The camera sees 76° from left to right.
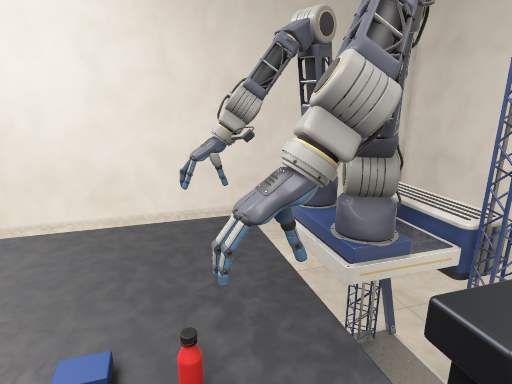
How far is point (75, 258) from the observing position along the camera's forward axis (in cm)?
93.2

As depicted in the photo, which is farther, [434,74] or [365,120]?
[434,74]

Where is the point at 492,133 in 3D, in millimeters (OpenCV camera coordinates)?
(2249, -556, 3139)

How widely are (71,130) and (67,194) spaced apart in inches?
24.52

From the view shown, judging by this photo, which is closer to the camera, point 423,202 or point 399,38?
point 399,38

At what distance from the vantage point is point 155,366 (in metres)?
0.555

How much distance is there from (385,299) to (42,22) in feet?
10.975

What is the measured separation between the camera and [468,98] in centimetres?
334.7

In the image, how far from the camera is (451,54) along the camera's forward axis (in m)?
3.493

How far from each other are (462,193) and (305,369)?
3.637 metres

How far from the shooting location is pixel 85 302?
73.0cm

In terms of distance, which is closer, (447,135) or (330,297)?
(330,297)

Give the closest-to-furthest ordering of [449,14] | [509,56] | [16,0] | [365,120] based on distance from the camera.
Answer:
[365,120]
[16,0]
[509,56]
[449,14]

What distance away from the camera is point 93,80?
3029 mm

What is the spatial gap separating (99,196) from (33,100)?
1.021 metres

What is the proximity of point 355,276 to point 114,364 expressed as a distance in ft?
1.663

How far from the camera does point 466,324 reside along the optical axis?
11.2 cm

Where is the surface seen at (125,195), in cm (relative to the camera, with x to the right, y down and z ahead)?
(-133.5, 3.6, 337.6)

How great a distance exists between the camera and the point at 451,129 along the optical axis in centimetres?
356.6

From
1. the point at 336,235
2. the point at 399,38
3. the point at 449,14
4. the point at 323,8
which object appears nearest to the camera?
the point at 399,38

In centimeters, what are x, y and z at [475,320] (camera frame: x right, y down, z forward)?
(7.4, 4.4, 11.2)

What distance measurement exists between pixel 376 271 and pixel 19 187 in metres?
3.403

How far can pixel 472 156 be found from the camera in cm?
335.6
